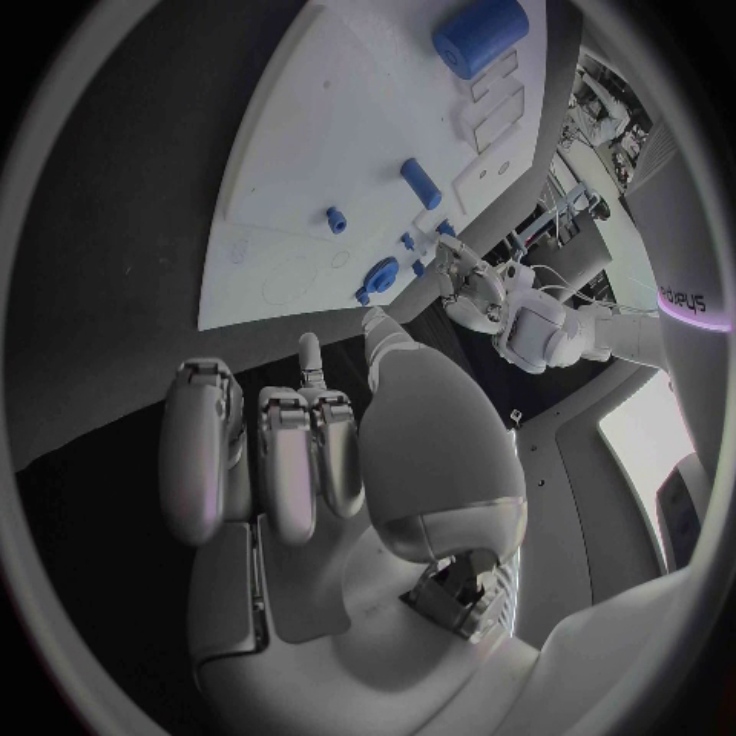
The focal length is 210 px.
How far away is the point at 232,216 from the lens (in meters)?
0.095

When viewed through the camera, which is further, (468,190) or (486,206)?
(486,206)

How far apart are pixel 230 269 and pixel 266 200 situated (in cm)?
6.4

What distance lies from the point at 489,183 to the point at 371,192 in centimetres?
22.1

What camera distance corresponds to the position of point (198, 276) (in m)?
0.129

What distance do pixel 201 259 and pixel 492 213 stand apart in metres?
0.515

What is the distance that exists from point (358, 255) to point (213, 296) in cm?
16.4

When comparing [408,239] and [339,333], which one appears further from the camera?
[339,333]

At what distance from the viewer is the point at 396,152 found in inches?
4.77

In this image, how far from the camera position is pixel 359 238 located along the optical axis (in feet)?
0.638

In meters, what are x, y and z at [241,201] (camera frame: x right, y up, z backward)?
(-0.069, 0.076, -0.092)

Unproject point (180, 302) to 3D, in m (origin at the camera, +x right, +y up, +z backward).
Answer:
(-0.156, 0.044, -0.132)

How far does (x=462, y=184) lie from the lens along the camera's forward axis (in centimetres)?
20.0

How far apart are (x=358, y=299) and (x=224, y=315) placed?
202mm

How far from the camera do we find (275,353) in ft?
1.077

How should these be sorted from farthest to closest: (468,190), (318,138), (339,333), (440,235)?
1. (339,333)
2. (440,235)
3. (468,190)
4. (318,138)

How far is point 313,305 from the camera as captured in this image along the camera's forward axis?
27.3 centimetres

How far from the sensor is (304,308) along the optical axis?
0.266 meters

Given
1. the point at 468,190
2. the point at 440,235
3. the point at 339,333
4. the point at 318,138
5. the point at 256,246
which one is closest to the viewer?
the point at 318,138

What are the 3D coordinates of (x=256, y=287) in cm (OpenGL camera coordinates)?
(-10.1, 6.2, -17.7)

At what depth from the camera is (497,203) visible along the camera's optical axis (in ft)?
1.043

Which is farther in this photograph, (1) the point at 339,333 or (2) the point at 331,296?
(1) the point at 339,333

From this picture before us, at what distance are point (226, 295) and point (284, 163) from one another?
113 mm
